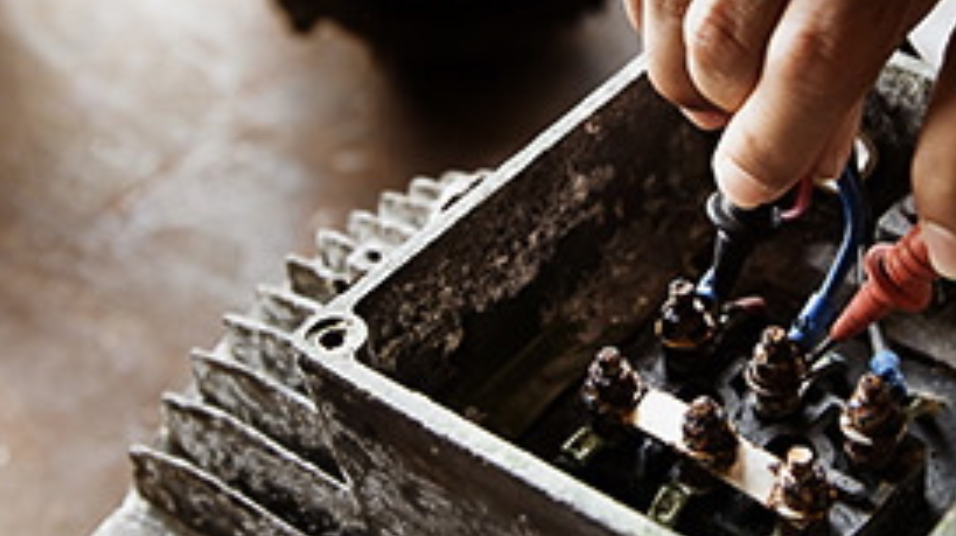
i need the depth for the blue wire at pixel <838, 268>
42.3 cm
